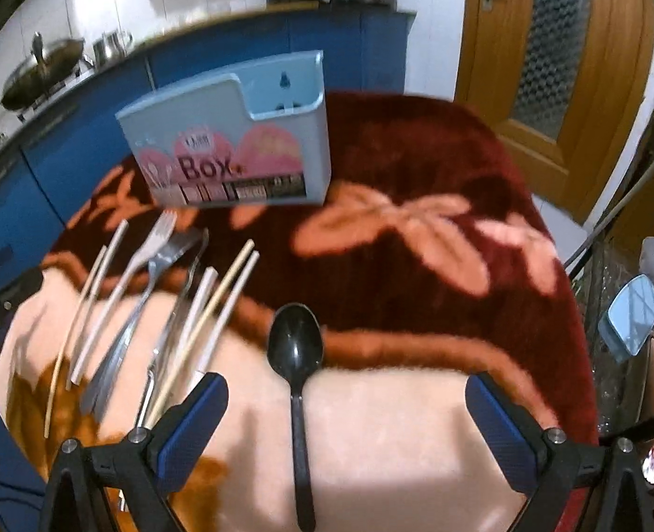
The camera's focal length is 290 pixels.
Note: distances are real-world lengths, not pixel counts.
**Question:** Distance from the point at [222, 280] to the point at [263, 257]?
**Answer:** 3.3 cm.

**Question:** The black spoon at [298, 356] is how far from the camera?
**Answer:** 14.0 cm.

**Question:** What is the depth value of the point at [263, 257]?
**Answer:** 19.9 cm.

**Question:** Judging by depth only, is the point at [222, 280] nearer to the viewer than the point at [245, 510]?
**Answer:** Nope.

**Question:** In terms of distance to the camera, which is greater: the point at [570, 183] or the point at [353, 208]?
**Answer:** The point at [570, 183].

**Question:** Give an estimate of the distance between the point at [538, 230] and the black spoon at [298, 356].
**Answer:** 22.9 cm.

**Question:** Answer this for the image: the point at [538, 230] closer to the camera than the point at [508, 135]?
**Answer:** Yep.

